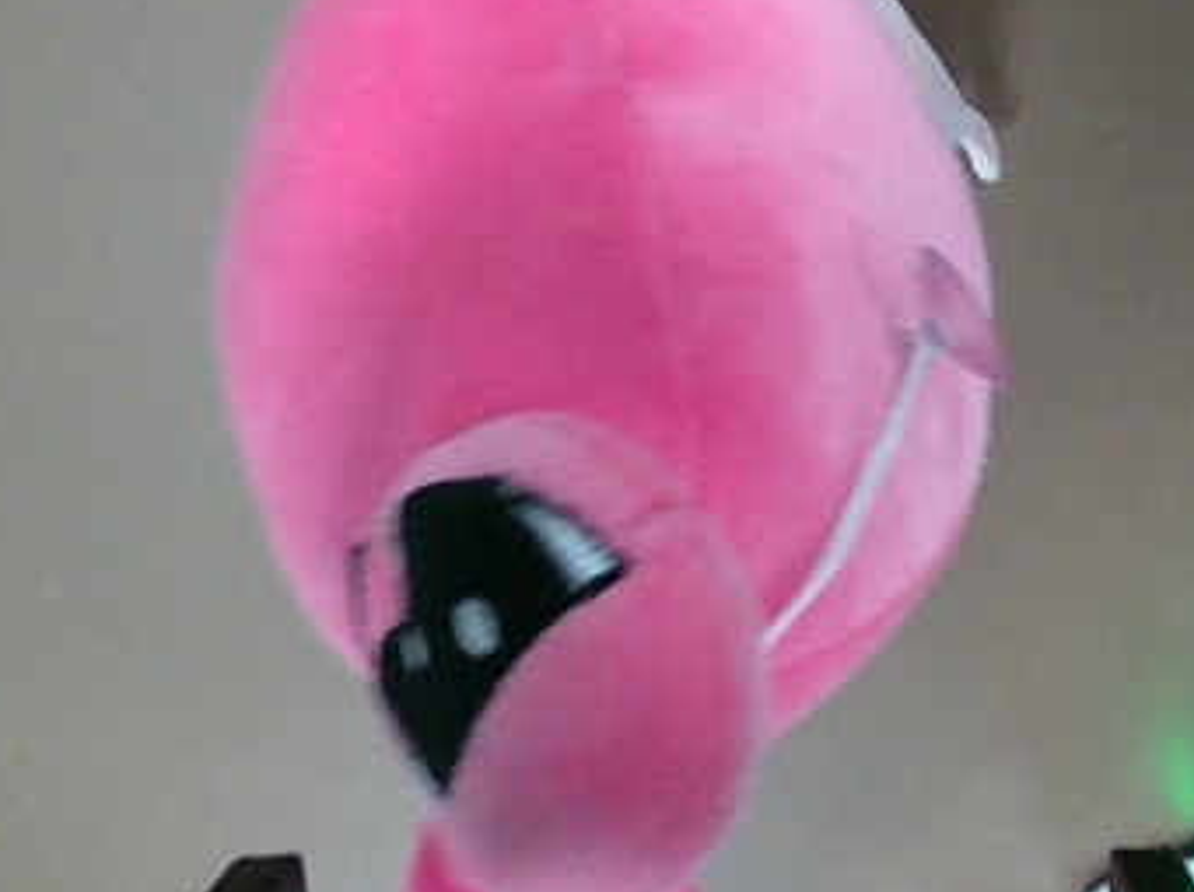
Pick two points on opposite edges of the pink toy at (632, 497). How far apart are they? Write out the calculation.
Physical size ≈ 15.9 cm
Edge pixels: (296, 587), (990, 402)
Size in the image = √((990 - 296)² + (587 - 402)²) = 718 px
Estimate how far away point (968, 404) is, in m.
0.298
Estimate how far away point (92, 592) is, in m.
0.753
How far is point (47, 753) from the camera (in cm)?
85.1
